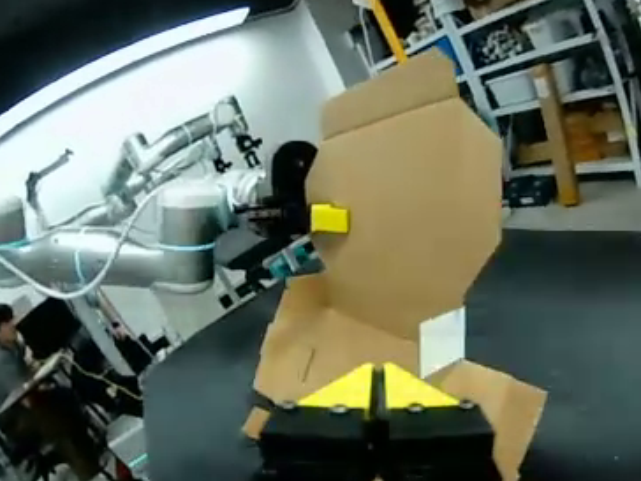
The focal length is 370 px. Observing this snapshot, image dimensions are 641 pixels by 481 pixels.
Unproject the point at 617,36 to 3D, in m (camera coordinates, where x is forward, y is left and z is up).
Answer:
(1.623, -1.991, 1.418)

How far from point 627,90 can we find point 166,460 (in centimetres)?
285.0

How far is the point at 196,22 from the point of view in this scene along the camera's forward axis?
2.629m

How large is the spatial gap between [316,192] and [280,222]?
0.186 feet

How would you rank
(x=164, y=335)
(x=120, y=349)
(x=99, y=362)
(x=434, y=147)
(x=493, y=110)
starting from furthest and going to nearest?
(x=164, y=335)
(x=493, y=110)
(x=99, y=362)
(x=120, y=349)
(x=434, y=147)

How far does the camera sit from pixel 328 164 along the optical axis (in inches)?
14.76

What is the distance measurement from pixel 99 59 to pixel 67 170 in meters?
0.943

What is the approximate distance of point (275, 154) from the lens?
42.4 cm

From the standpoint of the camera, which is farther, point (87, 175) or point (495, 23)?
point (87, 175)

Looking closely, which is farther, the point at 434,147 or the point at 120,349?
the point at 120,349

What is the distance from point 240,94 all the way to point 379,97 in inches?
130.92

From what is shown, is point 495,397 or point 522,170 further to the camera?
point 522,170

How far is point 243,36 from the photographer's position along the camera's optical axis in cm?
322.4

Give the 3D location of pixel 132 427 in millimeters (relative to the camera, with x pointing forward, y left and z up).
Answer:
(1429, 918, -877)

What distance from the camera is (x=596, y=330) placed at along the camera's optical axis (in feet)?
0.963

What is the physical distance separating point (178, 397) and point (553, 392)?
1.889ft

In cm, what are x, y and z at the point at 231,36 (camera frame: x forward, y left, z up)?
(317.0, 94.0, 198.0)

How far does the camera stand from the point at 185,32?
8.836ft

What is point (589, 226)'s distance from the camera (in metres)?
1.724

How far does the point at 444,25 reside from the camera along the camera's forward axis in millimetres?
2416

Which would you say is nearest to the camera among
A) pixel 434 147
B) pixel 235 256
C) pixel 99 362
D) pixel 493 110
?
pixel 434 147

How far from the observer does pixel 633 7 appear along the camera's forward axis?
132.2 cm

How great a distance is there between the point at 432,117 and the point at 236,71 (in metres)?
3.468
